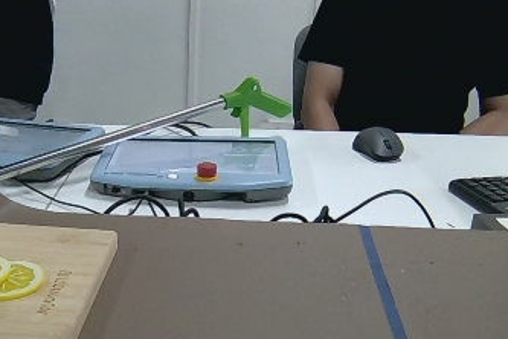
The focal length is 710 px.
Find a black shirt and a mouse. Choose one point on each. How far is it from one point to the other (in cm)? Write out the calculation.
Black shirt: at (412, 48), depth ≈ 159.4 cm
Mouse: at (379, 144), depth ≈ 119.6 cm
Difference in the image plane ≈ 35.4 cm
Depth difference = 159.4 - 119.6 = 39.8 cm
Total distance = √(difference in the image plane² + depth difference²) = √(35.4² + 39.8²) = 53.3 cm
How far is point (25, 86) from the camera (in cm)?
161.8
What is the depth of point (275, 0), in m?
2.38
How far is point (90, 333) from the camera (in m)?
0.52
